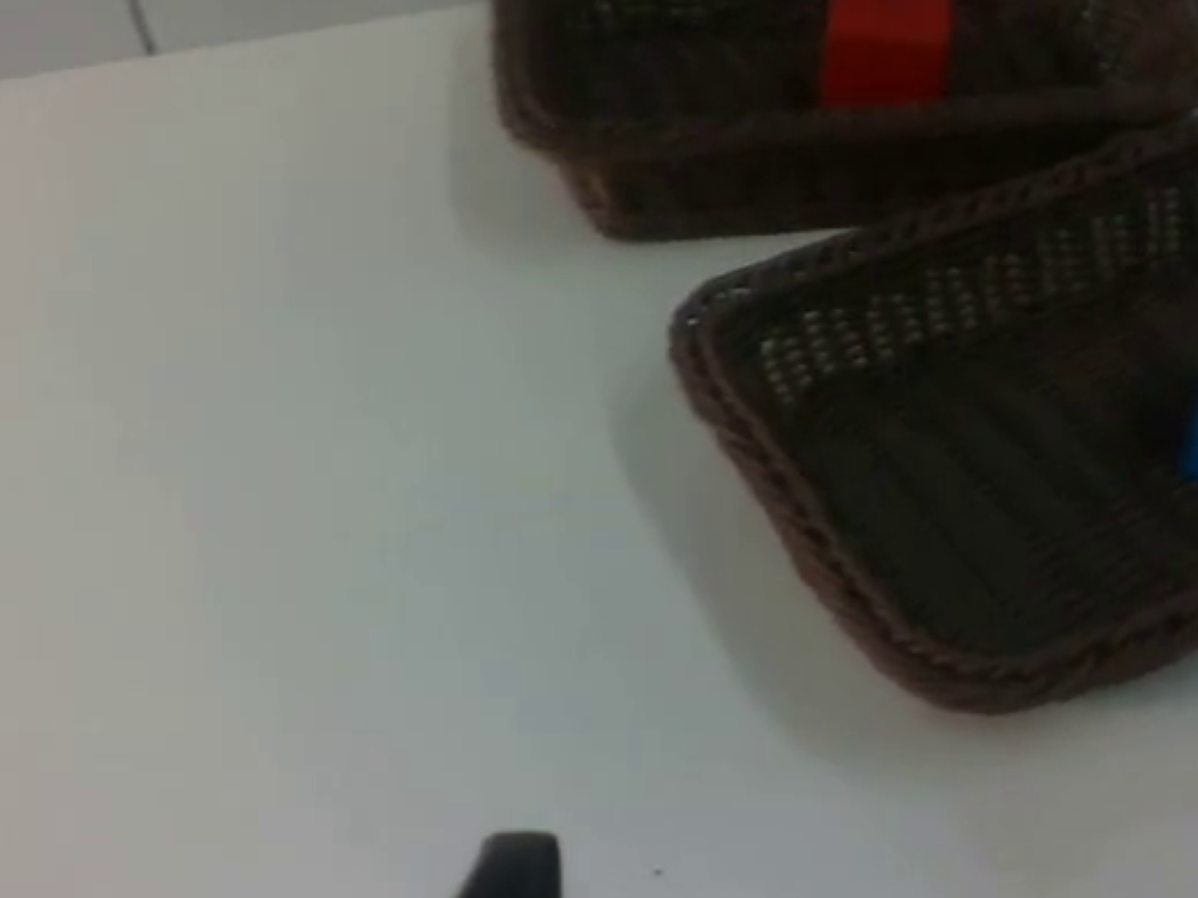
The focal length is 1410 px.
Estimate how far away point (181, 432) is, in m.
0.551
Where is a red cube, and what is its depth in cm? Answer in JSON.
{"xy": [892, 21], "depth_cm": 58.2}
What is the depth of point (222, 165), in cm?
66.2
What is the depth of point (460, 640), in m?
0.482
